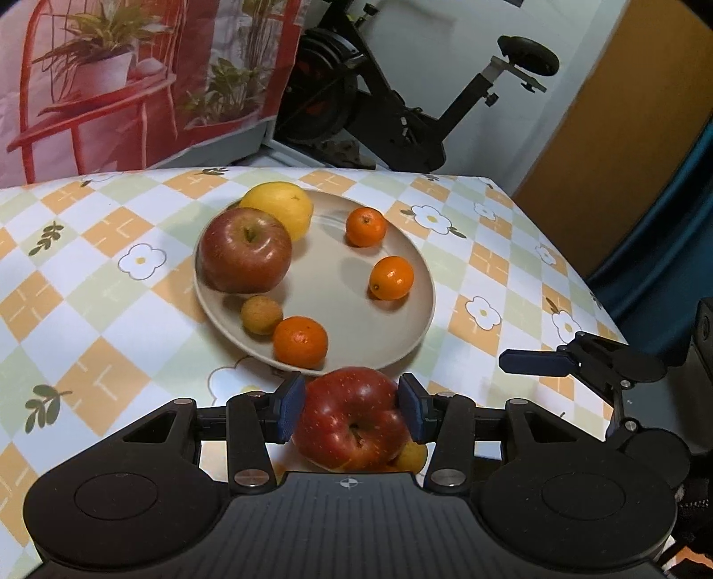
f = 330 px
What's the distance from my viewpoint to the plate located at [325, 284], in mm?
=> 275
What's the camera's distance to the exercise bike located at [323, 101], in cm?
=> 110.2
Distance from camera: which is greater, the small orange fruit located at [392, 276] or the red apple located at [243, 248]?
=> small orange fruit
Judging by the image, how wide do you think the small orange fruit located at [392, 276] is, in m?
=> 0.037
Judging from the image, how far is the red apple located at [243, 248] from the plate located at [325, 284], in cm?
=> 8.7
